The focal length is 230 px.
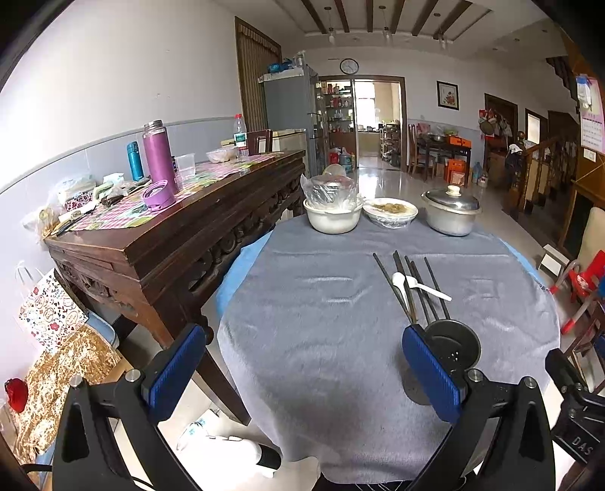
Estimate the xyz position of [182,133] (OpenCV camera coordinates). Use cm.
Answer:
(-90.4, -95.0, 139.4)

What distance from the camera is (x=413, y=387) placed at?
245mm

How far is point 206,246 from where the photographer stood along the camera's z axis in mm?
460

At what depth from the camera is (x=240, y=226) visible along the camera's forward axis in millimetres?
603

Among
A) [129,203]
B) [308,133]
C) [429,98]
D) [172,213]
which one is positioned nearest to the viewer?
[172,213]

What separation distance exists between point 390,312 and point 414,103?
15.438 feet

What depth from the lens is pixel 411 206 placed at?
29.05 inches

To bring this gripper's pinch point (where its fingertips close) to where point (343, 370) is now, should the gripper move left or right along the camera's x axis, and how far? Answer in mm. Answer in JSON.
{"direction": "right", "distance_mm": 60}

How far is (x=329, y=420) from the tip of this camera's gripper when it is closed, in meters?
0.205

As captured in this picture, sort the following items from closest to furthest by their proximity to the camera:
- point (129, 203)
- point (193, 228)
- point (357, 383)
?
point (357, 383) < point (193, 228) < point (129, 203)

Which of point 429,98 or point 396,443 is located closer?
point 396,443

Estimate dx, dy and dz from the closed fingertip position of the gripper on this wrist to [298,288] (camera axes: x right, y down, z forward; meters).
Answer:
(-0.006, 0.025, 0.340)

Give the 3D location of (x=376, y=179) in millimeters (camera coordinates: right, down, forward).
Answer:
(1198, -1278, 3452)

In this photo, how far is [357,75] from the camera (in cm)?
333.3

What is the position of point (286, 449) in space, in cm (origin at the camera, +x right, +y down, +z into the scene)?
(-2.5, 30.8, 28.2)

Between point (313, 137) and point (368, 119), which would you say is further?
point (368, 119)

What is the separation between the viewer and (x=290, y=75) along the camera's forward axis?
7.384ft

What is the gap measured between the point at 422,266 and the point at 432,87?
470.7 cm

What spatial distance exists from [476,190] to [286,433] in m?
4.401

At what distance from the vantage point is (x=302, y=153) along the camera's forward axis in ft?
3.287

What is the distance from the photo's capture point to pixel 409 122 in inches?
140.78

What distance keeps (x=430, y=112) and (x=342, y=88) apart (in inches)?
70.43

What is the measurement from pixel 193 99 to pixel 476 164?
190.83 inches

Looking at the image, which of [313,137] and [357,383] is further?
[313,137]

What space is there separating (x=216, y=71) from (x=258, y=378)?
2.439 metres

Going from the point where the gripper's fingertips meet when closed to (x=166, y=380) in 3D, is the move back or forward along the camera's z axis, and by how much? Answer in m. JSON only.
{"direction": "back", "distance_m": 0.062}

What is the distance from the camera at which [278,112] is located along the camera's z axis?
101.45 inches
